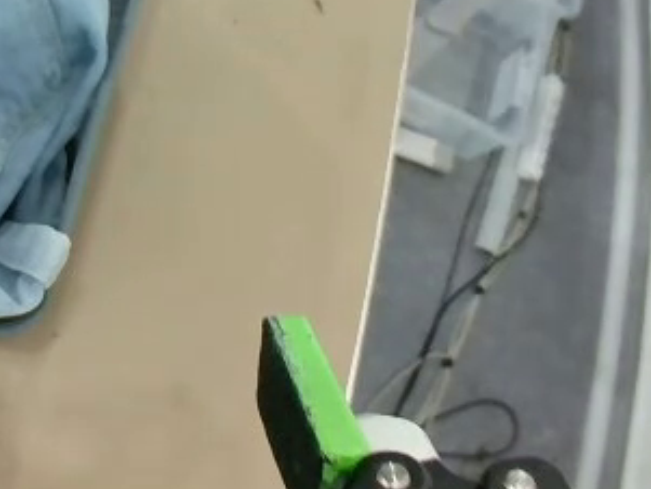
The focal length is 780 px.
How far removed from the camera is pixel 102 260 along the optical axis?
0.455m

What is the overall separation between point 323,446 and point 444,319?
1428mm

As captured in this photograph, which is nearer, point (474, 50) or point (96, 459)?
point (96, 459)

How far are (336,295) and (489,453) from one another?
3.621ft

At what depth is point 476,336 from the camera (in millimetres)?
1524

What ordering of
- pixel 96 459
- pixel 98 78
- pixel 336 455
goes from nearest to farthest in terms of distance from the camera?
pixel 336 455
pixel 98 78
pixel 96 459

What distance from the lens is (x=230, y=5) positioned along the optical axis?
1.696ft

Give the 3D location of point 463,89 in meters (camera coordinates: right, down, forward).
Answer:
(0.297, -0.319, 1.626)

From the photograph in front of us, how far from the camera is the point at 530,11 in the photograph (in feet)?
5.202

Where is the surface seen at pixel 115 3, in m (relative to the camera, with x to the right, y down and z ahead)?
(-0.135, -0.157, 0.485)

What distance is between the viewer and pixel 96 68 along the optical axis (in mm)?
343

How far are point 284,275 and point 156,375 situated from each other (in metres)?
0.100

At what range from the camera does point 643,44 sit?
73.11 inches

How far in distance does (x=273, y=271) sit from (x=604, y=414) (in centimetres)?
130.3

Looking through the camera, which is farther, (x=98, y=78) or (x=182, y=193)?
(x=182, y=193)

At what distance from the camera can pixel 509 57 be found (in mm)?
1654

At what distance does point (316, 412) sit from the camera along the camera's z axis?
0.382ft

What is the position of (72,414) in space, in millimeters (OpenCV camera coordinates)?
(-143, 101, 432)

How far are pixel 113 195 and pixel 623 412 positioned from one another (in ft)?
4.564

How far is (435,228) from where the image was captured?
1.557 metres

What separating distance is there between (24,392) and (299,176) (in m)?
0.218

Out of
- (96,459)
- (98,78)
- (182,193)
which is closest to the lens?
(98,78)

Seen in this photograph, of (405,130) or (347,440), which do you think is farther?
(405,130)
